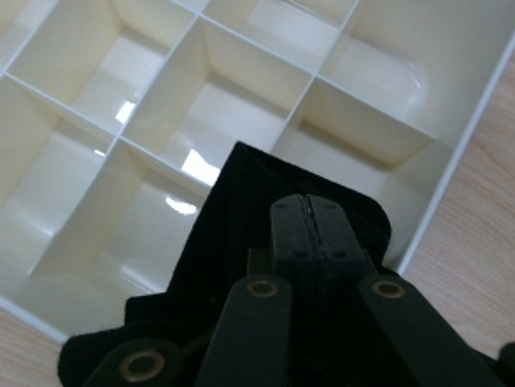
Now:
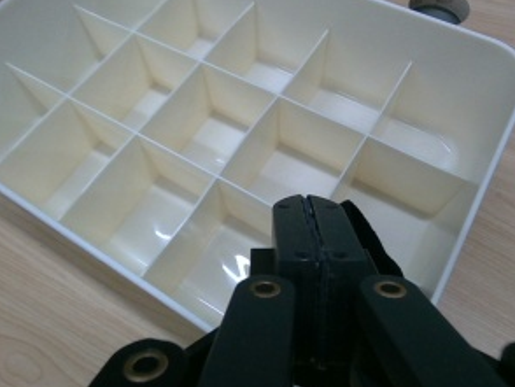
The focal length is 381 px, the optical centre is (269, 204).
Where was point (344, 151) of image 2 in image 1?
[289, 90]
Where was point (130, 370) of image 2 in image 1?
on the gripper
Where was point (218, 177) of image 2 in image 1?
[120, 138]
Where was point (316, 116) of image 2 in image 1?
[250, 44]
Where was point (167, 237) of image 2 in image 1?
[78, 198]
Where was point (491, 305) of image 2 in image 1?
[446, 266]
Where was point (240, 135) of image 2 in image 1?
[157, 63]
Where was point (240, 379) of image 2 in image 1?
on the gripper
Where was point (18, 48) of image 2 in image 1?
out of view
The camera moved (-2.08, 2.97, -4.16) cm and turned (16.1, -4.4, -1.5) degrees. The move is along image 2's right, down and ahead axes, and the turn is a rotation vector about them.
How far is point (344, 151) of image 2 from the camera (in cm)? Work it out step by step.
Match in image 1: (289, 90)
Lens distortion: small
Corrected for the turn = (289, 90) rotated by (-16.1, 4.4, 1.5) degrees = (319, 201)
Shift in y = 201 - 151 = 50 px
Pixels from centre = 201 - 204 = -3 px
Depth = (focal length * move down - pixels from centre * move ahead) / shift = (381 * 2.97 - (-3) * (-4.16)) / 50 = (1131.57 - 12.48) / 50 = 1119.09 / 50 = 22.4 cm
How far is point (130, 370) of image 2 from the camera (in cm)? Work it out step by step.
Match in image 1: it moves with the camera, so can't triangulate
Depth by eye ≈ 5.7 cm
